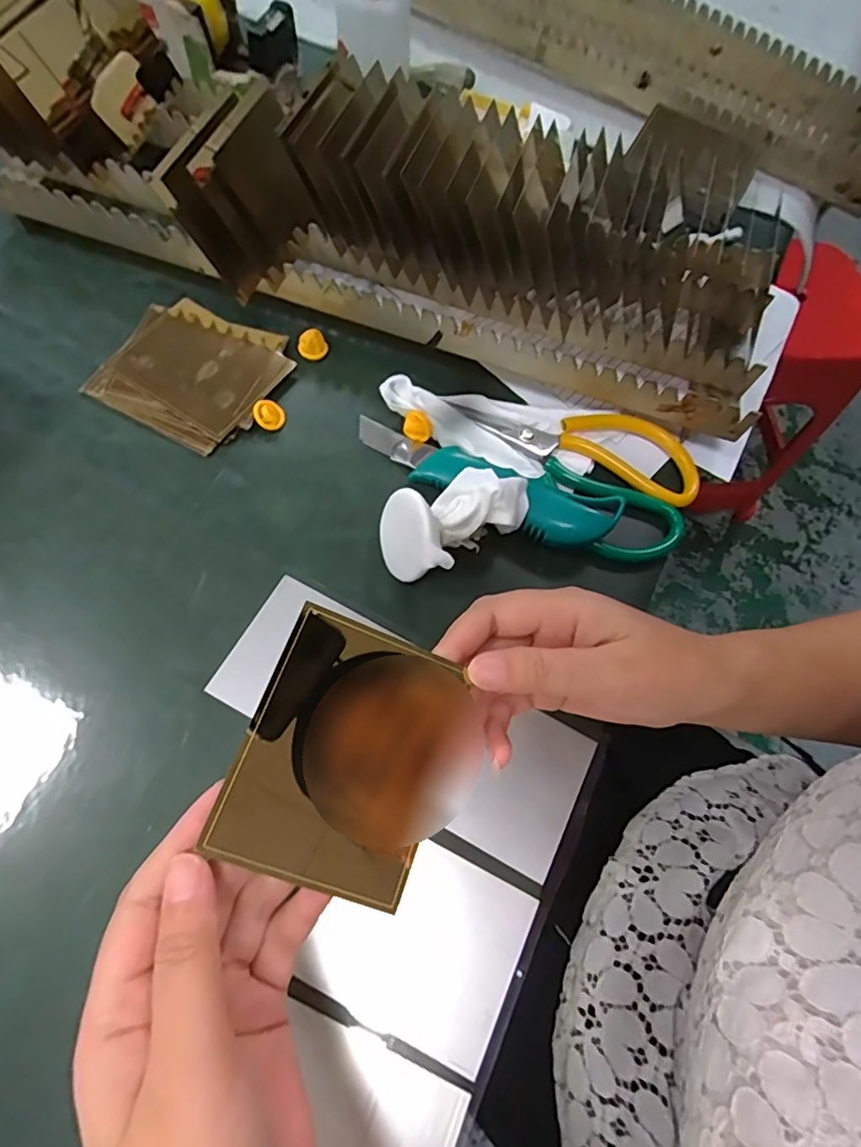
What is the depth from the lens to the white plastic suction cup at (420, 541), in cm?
32.6
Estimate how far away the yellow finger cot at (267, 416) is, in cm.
36.8
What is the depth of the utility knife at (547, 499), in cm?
35.4
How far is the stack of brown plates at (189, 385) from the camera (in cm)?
37.5
